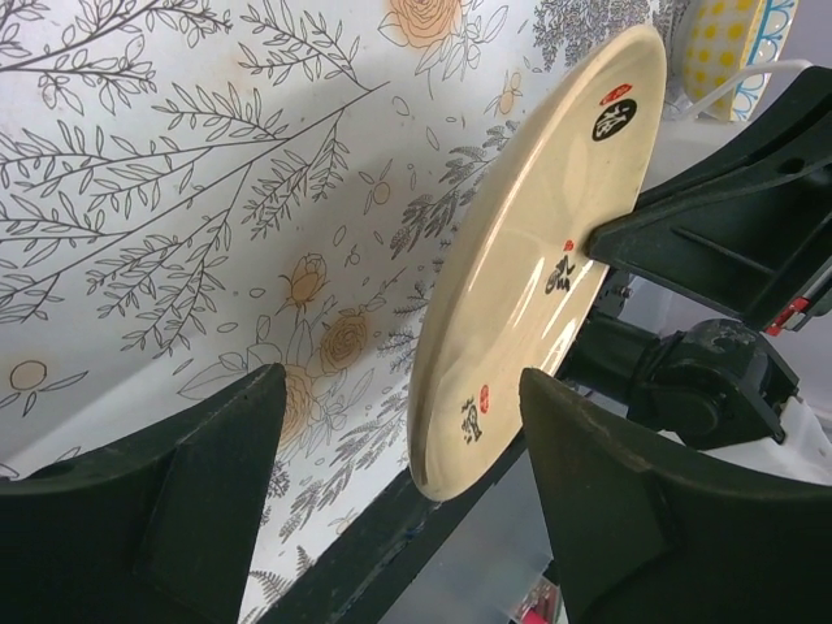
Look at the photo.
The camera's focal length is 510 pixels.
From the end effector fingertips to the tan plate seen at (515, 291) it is 7.0 centimetres.
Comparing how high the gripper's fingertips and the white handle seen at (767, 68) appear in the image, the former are lower.
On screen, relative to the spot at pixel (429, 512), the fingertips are higher.
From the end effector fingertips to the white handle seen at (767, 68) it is 32.6 centimetres.
